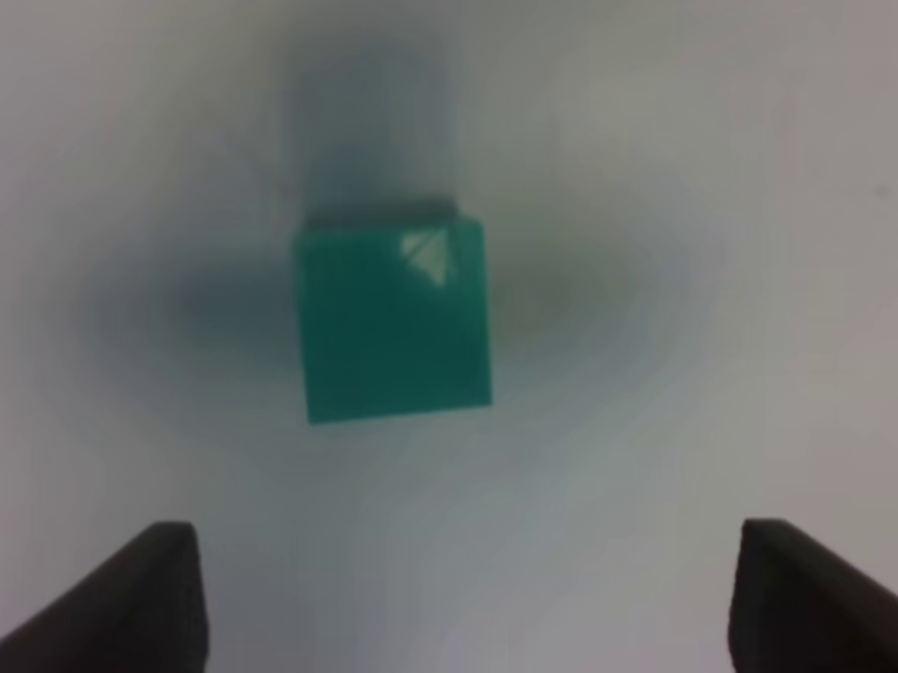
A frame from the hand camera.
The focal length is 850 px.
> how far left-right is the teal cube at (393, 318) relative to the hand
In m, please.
Left: 0.016m.
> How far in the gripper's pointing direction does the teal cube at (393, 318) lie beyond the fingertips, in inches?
Approximately 2.3in.
